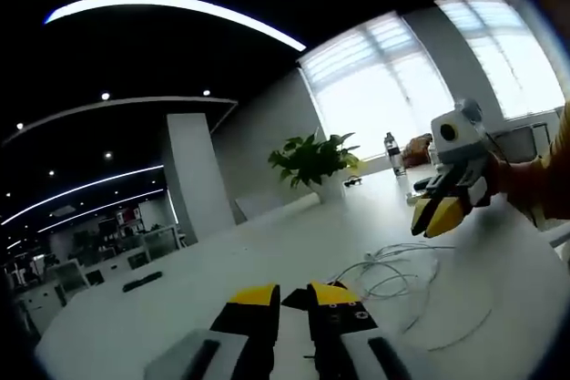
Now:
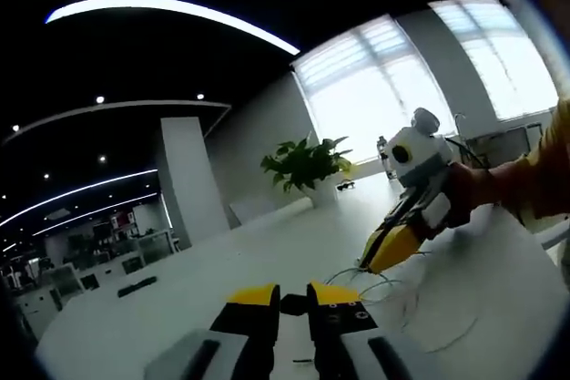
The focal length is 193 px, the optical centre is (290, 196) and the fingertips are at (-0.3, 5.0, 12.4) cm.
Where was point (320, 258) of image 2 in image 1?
[327, 253]
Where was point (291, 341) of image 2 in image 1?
[293, 339]
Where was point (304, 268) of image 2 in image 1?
[310, 265]
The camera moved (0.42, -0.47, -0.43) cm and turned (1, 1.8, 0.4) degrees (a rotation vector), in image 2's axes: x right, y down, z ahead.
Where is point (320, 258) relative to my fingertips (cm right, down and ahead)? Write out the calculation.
Match in image 1: (327, 253)
Lens distortion: small
Without the rotation = (327, 253) rotated by (-1, -1.8, -0.4) degrees = (321, 256)
Shift in y = 256 - 258 = -2 px, too small to triangulate
Depth ≈ 32.2 cm
Right of the camera ≈ 5.2 cm
Down from the camera ≈ 10.8 cm
From the fingertips = (right, down, depth) - fingertips = (5.2, 10.8, 32.2) - (-0.3, 5.0, 12.4) = (5.5, 5.8, 19.8) cm
Between the fingers? no
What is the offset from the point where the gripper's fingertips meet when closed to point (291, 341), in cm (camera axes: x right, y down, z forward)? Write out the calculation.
Match in image 1: (293, 339)
Lens distortion: too large to triangulate
Depth ≈ 14.0 cm
Right of the camera ≈ 0.1 cm
Down from the camera ≈ 13.2 cm
From the fingertips = (right, down, depth) - fingertips = (0.1, 13.2, 14.0) - (-0.3, 5.0, 12.4) = (0.4, 8.2, 1.6) cm
Between the fingers? no
